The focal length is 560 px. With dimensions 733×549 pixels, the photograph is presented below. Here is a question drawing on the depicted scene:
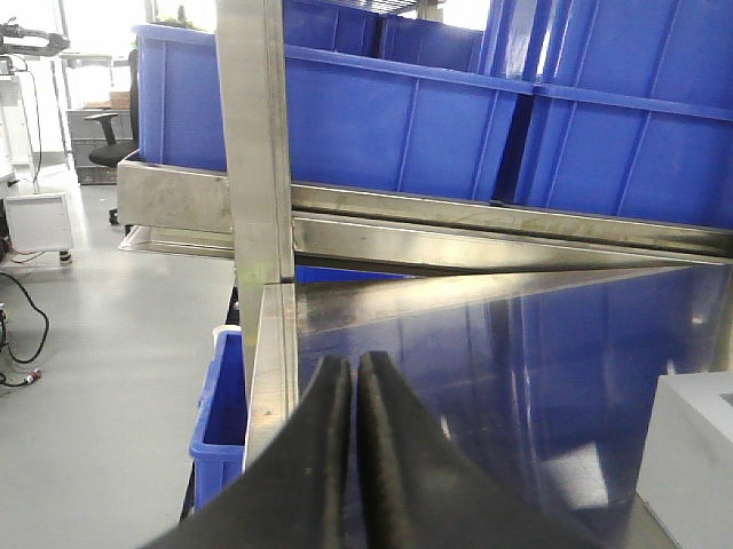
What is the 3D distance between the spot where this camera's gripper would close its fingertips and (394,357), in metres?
0.352

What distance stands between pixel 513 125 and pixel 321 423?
0.729 metres

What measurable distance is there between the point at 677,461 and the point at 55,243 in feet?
9.697

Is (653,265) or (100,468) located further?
(100,468)

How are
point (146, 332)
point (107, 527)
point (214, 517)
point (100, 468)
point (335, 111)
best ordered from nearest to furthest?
point (214, 517) < point (335, 111) < point (107, 527) < point (100, 468) < point (146, 332)

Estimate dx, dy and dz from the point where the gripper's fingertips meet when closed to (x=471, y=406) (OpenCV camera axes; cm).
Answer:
(8.2, 7.9, 28.0)

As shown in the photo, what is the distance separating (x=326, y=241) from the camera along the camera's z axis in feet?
2.049

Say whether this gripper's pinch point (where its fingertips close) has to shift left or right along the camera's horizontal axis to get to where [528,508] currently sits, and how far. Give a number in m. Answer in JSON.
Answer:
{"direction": "right", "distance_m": 0.021}

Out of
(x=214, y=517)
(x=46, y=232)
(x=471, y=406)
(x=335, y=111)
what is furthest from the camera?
(x=46, y=232)

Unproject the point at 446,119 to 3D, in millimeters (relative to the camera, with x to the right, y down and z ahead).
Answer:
(111, -161, 692)

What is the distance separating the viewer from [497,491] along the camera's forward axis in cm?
7.2

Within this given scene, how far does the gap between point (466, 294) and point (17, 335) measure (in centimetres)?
200.0

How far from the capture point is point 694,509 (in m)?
0.280

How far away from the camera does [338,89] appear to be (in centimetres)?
66.3

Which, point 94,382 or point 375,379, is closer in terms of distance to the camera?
point 375,379

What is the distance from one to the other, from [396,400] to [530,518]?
0.034 m

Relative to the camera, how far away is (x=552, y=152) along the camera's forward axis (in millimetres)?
726

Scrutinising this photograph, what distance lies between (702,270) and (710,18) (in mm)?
301

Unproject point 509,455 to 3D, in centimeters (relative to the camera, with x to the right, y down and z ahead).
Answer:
(9.5, 12.7, 35.4)

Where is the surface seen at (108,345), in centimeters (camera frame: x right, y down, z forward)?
(-85.8, 33.0, 198.6)

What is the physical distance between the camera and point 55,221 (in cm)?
275.6

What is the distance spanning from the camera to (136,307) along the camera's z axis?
88.93 inches

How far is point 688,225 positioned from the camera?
0.710 meters

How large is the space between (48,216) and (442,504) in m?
3.066

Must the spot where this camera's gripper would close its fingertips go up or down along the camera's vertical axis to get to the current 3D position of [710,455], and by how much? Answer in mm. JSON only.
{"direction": "down", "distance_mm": 67}

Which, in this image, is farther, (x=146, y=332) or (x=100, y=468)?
(x=146, y=332)

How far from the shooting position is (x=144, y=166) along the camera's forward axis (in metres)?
0.615
